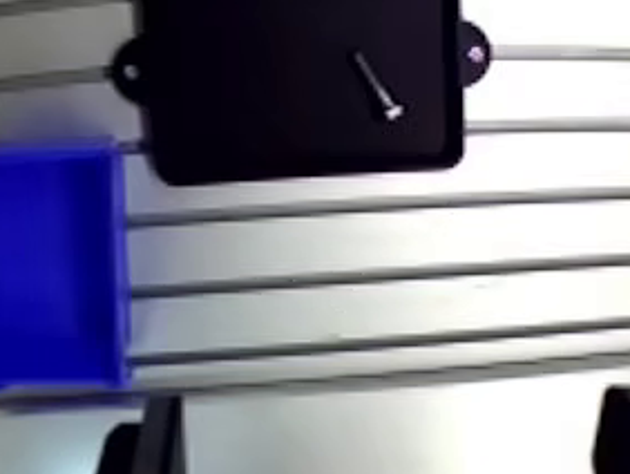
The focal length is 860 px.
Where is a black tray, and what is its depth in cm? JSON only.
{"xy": [240, 61], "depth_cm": 52.4}
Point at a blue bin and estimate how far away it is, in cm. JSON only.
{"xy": [41, 264], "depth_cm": 57.0}
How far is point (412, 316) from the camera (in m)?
0.595
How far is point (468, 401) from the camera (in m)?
0.610
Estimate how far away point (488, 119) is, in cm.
54.9
